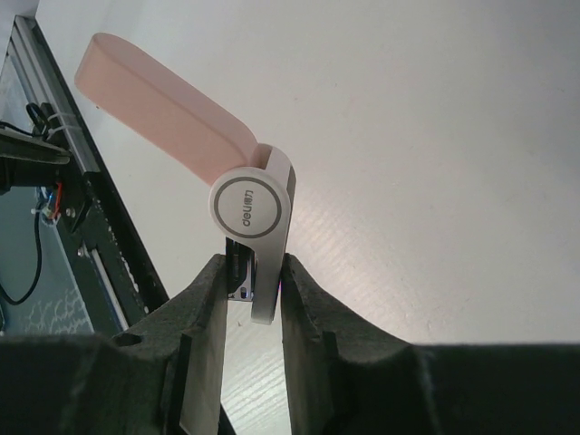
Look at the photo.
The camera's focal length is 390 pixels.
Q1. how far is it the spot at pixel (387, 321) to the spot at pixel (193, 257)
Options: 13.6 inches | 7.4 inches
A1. 7.4 inches

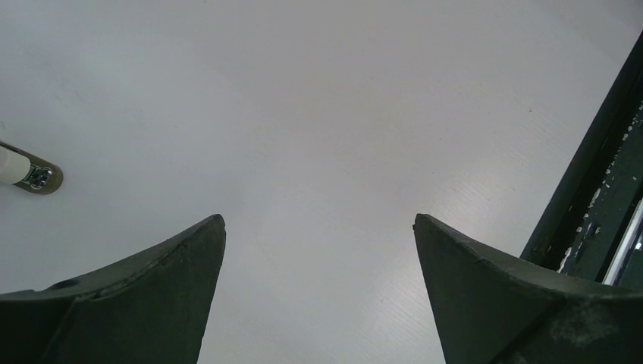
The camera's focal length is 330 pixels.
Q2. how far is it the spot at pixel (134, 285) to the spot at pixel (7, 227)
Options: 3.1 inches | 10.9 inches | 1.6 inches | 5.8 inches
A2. 10.9 inches

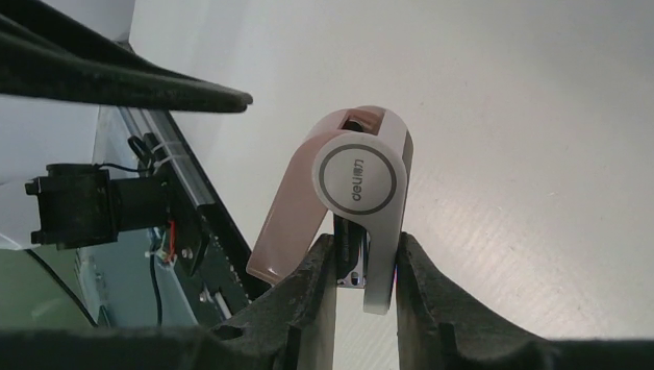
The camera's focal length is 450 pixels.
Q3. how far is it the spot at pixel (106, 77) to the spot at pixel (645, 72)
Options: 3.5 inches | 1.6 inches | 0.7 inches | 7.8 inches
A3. 7.8 inches

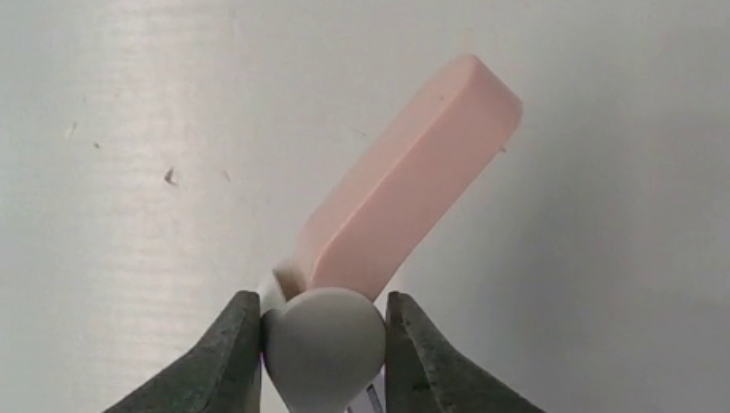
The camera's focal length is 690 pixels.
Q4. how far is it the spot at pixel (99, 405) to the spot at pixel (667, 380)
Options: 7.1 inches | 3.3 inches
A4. 7.1 inches

